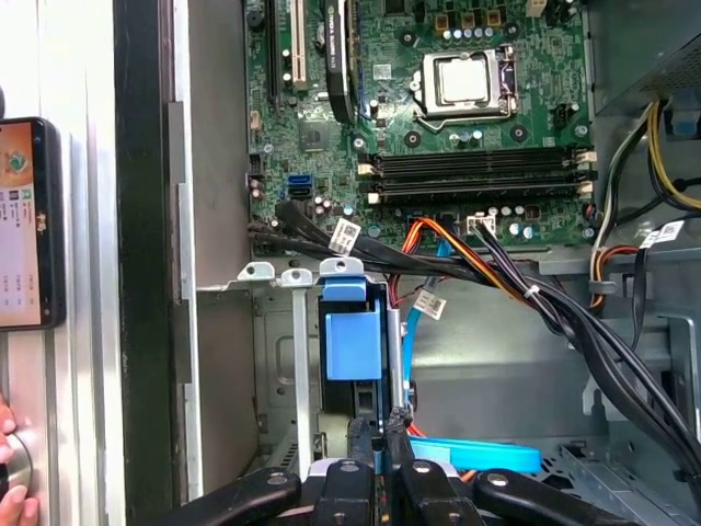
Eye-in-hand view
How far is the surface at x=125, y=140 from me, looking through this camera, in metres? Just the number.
0.160

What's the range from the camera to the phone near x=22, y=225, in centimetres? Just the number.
33.6

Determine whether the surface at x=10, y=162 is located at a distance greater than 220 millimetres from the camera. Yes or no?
Yes.

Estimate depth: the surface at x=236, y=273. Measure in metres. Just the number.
0.279

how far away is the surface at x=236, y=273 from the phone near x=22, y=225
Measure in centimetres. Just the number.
19.6

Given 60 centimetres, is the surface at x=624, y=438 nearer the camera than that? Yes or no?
Yes.

